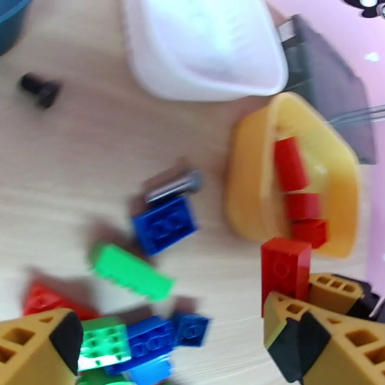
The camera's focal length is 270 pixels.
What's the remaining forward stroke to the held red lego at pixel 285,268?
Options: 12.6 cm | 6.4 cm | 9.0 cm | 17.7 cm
6.4 cm
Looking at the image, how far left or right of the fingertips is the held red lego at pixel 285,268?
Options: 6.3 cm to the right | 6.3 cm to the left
6.3 cm to the right
